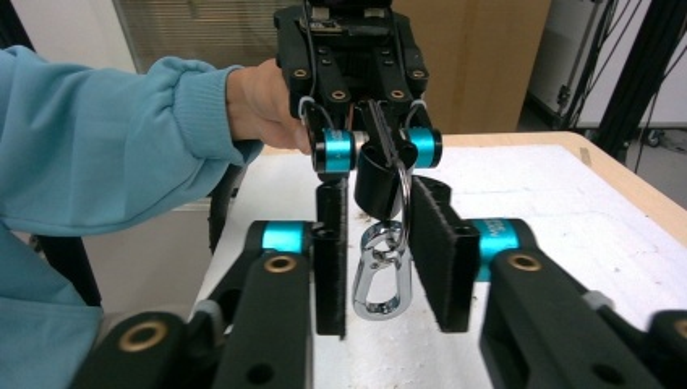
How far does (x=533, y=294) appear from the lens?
62mm

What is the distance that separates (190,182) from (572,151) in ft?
2.017

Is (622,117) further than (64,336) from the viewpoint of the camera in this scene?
Yes

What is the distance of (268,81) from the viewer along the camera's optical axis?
0.701 ft

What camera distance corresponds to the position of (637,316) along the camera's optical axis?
1.005ft

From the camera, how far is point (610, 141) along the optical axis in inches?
49.41

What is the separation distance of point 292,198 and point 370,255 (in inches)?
14.14

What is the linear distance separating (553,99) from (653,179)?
68.7cm

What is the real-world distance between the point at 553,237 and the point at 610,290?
79 mm

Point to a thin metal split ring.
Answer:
[404,195]

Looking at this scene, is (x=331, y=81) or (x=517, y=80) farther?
(x=517, y=80)

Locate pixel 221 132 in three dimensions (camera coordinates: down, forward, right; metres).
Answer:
(-0.049, 0.270, -0.094)

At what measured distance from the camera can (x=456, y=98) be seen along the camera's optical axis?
1939 millimetres

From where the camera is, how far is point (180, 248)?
59.30 inches

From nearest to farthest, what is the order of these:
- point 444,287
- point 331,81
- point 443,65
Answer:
point 444,287 → point 331,81 → point 443,65

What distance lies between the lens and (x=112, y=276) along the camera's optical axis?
1.377m

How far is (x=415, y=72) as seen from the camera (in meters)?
0.168

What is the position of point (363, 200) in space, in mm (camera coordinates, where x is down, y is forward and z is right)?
(2, 126, 7)
